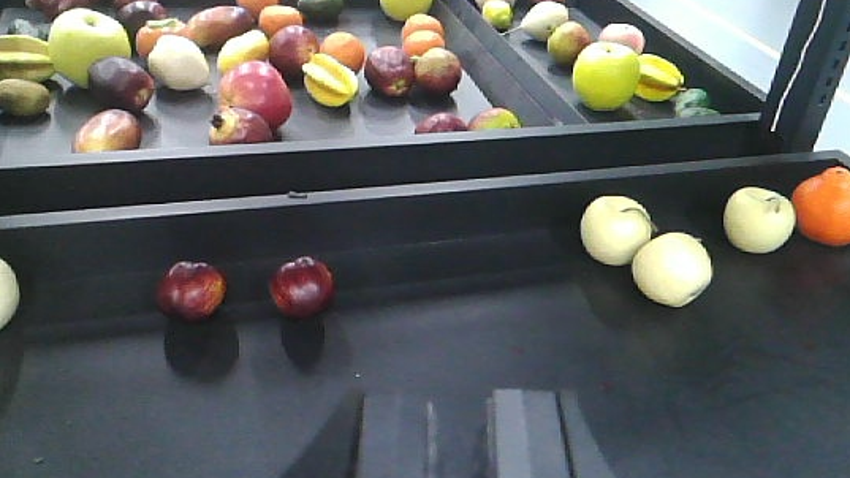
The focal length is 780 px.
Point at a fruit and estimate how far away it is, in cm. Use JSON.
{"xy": [833, 204], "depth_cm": 95.4}
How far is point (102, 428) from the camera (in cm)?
65.5
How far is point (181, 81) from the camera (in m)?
1.16
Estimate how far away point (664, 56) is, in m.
1.41
